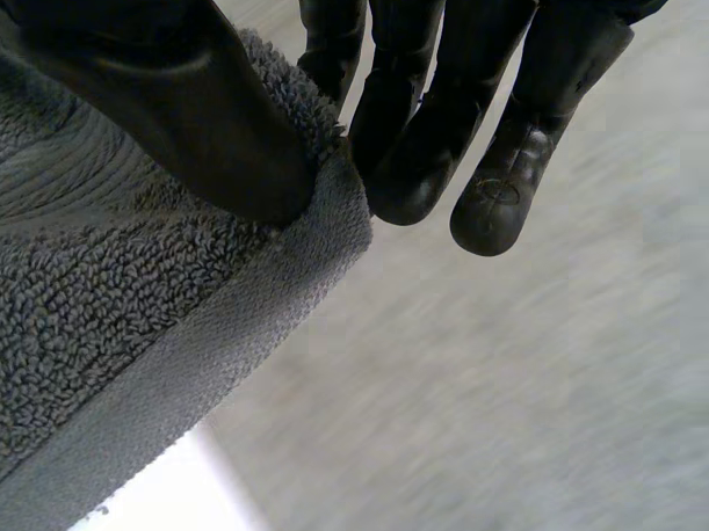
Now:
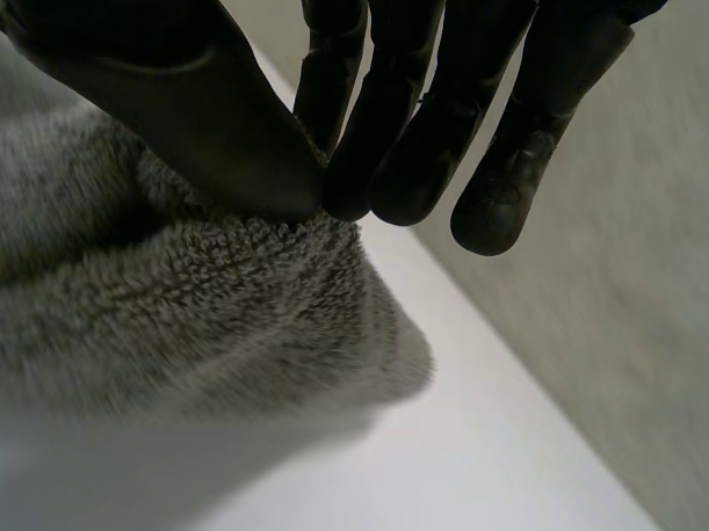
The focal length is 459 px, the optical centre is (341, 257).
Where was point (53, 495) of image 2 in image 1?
out of view
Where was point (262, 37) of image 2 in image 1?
out of view
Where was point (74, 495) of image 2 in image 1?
out of view
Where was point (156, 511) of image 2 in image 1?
out of view
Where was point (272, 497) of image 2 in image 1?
out of view
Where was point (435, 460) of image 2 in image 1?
out of view
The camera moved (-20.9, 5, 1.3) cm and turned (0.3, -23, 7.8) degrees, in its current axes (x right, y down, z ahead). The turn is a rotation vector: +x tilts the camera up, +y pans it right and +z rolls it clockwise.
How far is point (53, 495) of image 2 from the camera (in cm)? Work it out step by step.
Same point in image 1: out of view, so can't triangulate
Estimated depth ≈ 25.2 cm
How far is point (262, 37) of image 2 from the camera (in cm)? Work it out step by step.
Same point in image 1: out of view, so can't triangulate
Estimated depth ≈ 79.1 cm
